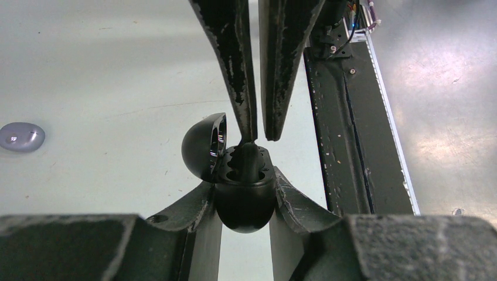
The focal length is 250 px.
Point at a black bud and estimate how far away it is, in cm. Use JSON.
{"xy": [250, 163], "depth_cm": 9.5}
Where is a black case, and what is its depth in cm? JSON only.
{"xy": [243, 208], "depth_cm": 9.3}
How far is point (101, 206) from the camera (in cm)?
37.5
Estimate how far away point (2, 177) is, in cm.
39.3
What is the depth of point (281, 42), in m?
0.063
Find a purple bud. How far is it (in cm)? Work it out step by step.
Location: (21, 136)
Edge pixels: (22, 122), (22, 152)
Apparent span = 152 - 122 = 30 px
True span ≈ 4.8 cm
Depth = focal length * true span / apparent span = 250 * 4.8 / 30 = 40.0 cm
